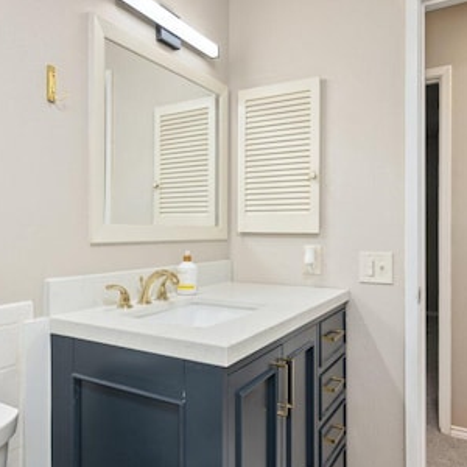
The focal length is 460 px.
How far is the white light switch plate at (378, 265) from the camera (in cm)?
185.6
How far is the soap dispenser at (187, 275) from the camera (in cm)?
172.4
